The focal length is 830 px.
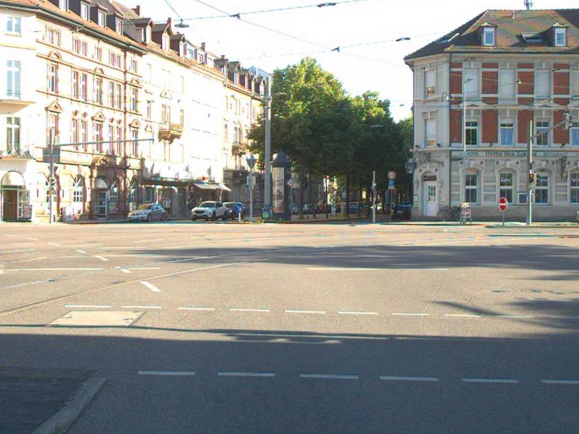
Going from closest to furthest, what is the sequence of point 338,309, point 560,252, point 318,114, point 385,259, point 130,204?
point 338,309
point 385,259
point 560,252
point 318,114
point 130,204

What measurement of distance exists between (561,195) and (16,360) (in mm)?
55445

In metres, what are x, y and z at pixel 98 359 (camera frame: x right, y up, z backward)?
(-1.71, -1.22, -7.47)

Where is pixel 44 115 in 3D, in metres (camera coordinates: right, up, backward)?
(-17.74, 7.00, -59.62)

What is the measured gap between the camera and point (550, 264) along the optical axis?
60.2 feet

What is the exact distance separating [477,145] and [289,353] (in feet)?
171

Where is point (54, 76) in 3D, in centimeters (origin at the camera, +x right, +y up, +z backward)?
(-1750, 995, -6153)

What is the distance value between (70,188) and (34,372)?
58464 mm

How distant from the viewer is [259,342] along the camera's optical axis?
845 centimetres

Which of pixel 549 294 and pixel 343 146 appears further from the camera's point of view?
pixel 343 146

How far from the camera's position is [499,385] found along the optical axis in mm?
6902

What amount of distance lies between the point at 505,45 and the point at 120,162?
1323 inches

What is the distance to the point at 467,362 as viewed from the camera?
7820 mm

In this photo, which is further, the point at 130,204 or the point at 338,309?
the point at 130,204

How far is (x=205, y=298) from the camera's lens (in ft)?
38.4

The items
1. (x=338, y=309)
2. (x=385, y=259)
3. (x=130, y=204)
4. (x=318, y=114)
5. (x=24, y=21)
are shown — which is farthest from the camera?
(x=130, y=204)

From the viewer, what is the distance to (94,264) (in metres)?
17.2

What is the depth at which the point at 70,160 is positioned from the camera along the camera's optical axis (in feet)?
207

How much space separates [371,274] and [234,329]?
6.99m

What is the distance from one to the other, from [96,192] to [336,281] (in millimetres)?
57285

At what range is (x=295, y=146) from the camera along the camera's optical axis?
6760 cm

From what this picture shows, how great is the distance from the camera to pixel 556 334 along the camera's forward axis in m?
9.67

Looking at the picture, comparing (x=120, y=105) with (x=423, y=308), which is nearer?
(x=423, y=308)
